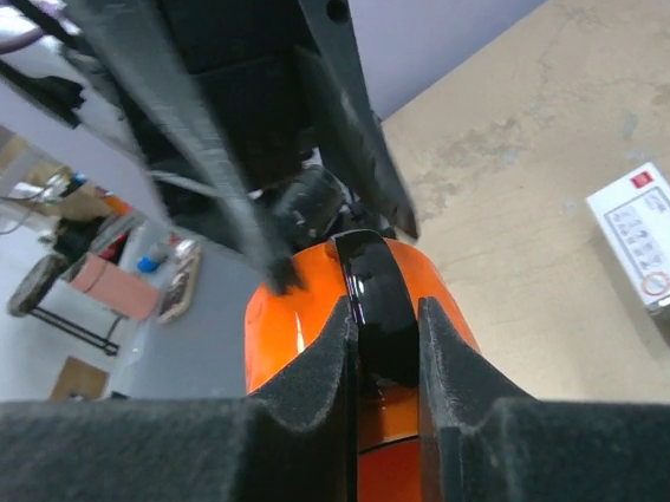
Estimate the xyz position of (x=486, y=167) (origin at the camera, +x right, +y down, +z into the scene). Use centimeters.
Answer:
(16.3, -9.0, 53.8)

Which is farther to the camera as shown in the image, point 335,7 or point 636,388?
point 636,388

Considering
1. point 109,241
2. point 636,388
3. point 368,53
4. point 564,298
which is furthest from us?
point 109,241

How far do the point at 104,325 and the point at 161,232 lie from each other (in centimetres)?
179.4

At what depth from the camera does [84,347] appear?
8.897 feet

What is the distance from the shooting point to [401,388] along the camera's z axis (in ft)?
0.41

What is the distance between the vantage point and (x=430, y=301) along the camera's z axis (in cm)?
13.2

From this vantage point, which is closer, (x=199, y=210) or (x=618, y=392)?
(x=199, y=210)

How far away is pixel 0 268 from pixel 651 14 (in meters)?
2.86

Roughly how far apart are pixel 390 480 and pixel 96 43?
14.7 cm

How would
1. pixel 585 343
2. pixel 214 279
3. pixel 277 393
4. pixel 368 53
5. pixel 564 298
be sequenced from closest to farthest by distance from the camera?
pixel 277 393 < pixel 585 343 < pixel 564 298 < pixel 368 53 < pixel 214 279

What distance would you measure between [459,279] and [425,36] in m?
0.38

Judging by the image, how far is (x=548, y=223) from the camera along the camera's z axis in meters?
0.44

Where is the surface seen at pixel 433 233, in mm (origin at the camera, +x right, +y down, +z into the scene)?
(106, -19, 543)

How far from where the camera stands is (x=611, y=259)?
376 mm

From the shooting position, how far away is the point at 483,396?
7.6 cm

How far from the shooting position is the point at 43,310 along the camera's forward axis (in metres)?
2.60

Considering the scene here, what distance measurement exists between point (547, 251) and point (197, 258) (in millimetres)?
634

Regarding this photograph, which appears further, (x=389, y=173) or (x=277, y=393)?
(x=389, y=173)

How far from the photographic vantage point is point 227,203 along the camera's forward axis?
15.6 centimetres

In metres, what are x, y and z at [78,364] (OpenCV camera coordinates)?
(-1.246, 0.558, 2.670)

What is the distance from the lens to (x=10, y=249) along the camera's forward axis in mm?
2658

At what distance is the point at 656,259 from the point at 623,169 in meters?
0.13
